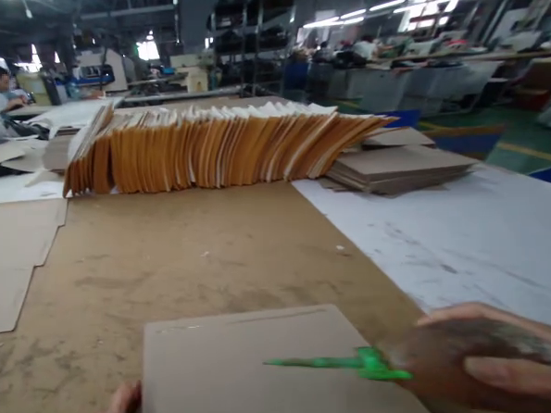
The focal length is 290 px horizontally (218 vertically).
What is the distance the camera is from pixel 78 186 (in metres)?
0.606

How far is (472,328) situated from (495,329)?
0.010m

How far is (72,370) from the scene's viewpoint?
0.231 metres

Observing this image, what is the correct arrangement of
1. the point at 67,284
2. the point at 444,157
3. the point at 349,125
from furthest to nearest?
the point at 444,157
the point at 349,125
the point at 67,284

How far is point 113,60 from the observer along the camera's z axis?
11.014ft

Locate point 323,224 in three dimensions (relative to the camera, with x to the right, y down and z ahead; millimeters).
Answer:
(77, 45, 588)

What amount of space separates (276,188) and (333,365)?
0.563 metres

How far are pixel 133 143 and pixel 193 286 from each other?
424mm

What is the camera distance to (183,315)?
0.329 meters

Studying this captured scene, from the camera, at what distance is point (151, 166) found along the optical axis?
0.619 meters

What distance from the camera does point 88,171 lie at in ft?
1.935

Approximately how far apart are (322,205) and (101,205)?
0.479 meters

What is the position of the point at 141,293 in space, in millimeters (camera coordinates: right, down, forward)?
(-177, 158, 351)

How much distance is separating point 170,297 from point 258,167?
1.547 ft

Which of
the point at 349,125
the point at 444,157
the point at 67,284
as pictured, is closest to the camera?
the point at 67,284

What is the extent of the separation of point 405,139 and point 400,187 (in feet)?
1.028

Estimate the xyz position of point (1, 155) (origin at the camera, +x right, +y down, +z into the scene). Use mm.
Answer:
(-935, -263, 798)

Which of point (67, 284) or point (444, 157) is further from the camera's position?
point (444, 157)

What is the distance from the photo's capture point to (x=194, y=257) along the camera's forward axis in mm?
439

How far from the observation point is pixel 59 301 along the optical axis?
1.016ft

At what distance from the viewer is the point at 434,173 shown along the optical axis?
0.731m

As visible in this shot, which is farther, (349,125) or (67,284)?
(349,125)
